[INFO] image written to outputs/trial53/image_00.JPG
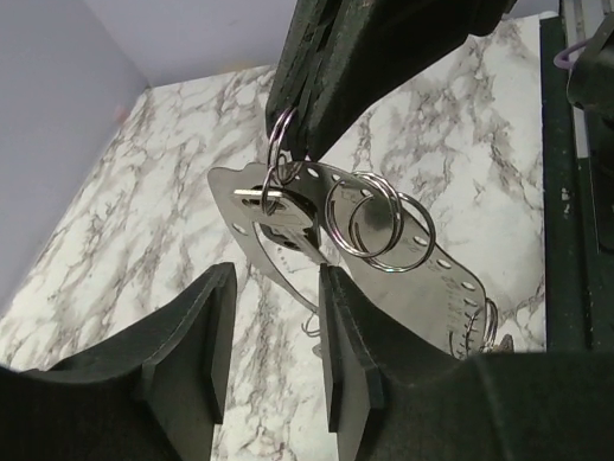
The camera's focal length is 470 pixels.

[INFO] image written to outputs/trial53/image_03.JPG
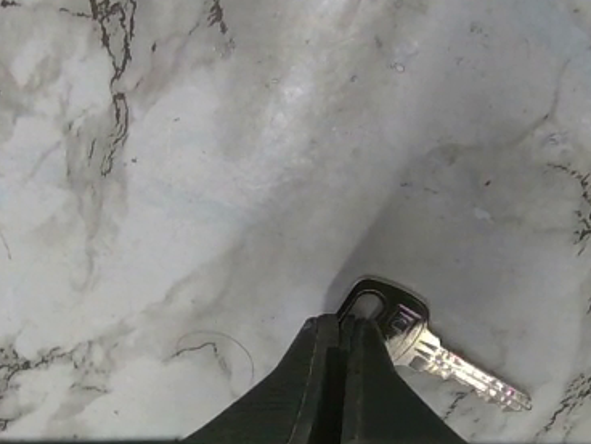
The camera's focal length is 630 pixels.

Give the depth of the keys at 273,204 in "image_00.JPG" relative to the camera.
13.9 cm.
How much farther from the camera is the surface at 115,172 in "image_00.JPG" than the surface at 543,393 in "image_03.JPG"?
62.8 cm.
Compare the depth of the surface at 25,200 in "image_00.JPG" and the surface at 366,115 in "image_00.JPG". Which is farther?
The surface at 25,200 in "image_00.JPG".
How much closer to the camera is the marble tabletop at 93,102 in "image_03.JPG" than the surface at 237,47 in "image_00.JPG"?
66.7 cm.
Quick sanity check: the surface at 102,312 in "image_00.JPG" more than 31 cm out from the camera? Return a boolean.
True
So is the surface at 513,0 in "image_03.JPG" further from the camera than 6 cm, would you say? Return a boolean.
True
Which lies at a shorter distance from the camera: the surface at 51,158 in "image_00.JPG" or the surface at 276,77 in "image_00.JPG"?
The surface at 276,77 in "image_00.JPG".
